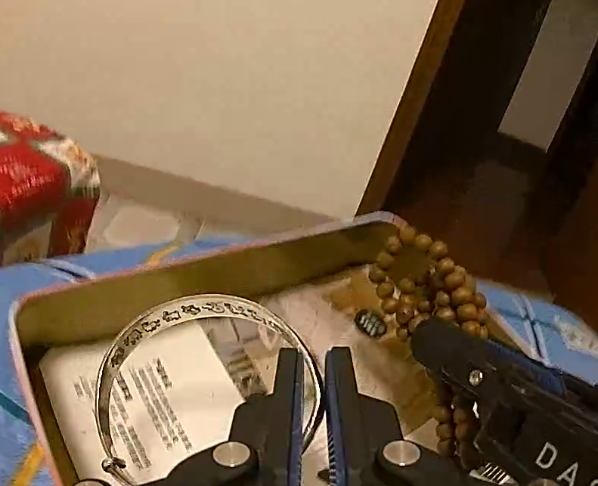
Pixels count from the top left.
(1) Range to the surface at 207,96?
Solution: about 1171 millimetres
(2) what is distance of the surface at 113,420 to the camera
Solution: about 165 millimetres
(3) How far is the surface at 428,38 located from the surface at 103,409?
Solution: about 1134 millimetres
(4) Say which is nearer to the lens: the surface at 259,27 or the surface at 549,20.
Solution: the surface at 259,27
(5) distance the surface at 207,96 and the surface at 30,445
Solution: about 1134 millimetres
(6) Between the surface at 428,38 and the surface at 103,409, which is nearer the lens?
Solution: the surface at 103,409
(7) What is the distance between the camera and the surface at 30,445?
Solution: about 146 millimetres
